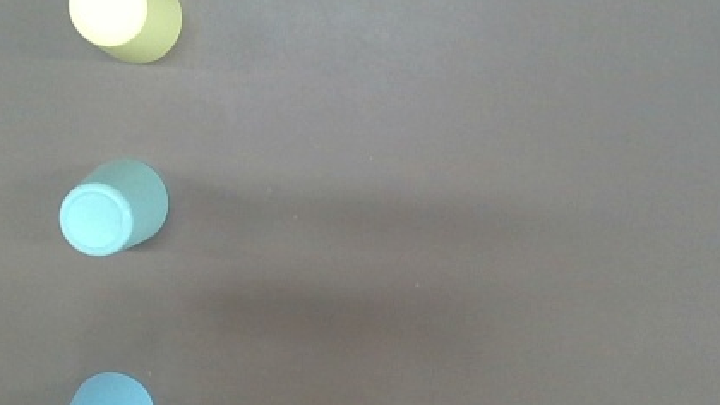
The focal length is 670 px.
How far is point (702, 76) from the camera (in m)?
0.548
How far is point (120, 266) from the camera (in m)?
0.591
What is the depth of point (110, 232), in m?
0.500
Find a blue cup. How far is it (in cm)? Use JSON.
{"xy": [117, 208], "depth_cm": 49.6}
